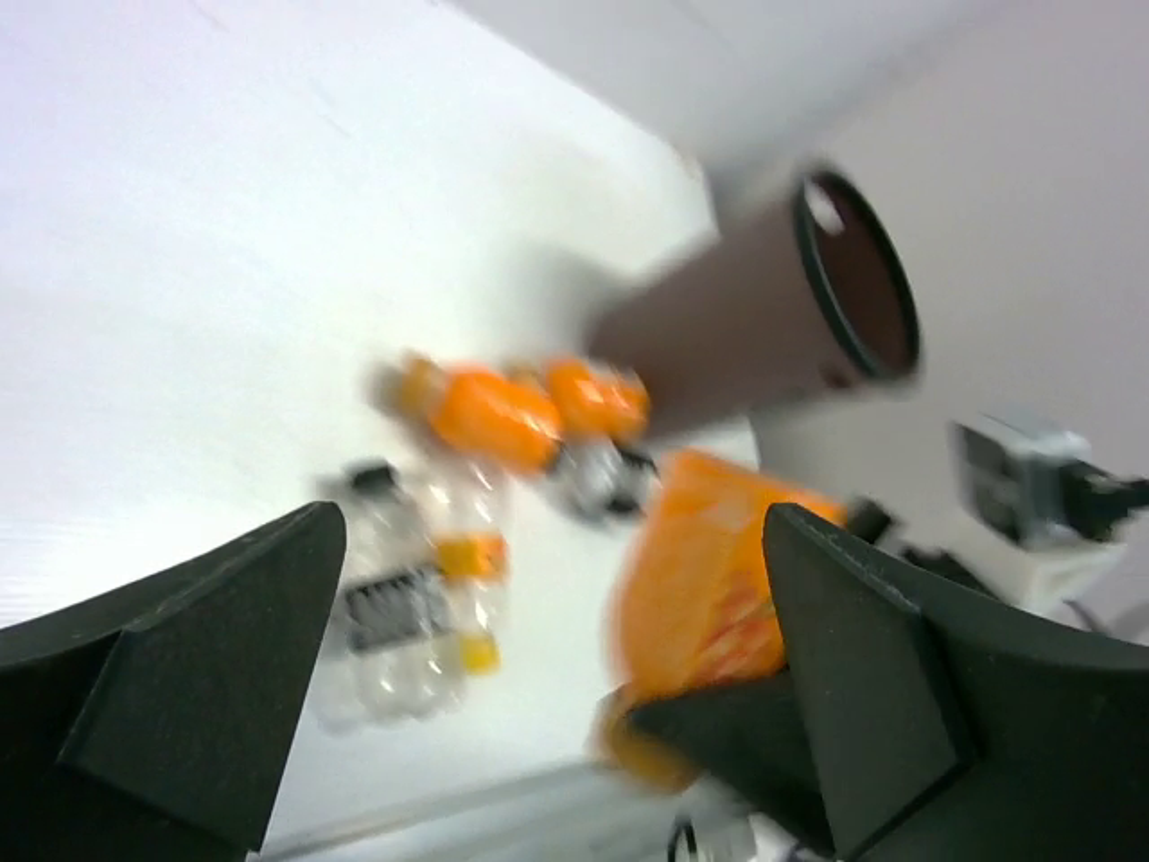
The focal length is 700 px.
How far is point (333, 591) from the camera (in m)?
0.147
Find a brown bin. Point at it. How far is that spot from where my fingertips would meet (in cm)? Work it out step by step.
Where the fingertips would meet: at (551, 517), depth: about 14.9 cm
Brown bin: at (796, 306), depth: about 50.8 cm
Forward = object depth - fingertip depth = 50.8 - 14.9 = 35.9 cm
Right of the fingertips: about 16.3 cm
Down from the fingertips: about -11.4 cm
Straight-line distance = sqrt(forward^2 + right^2 + down^2) = sqrt(35.9^2 + 16.3^2 + (-11.4)^2) = 41.0 cm
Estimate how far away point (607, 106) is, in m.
0.821
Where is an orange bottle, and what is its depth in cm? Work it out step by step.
Position in the image: (485, 413)
Opposite edges: (398, 380), (559, 441)
Size in pixels = sqrt((559 - 398)^2 + (441 - 380)^2) = 172 px
True size: about 12.0 cm
Depth = focal length * true size / size in pixels = 700 * 12.0 / 172 = 48.8 cm
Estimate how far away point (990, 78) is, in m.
0.759
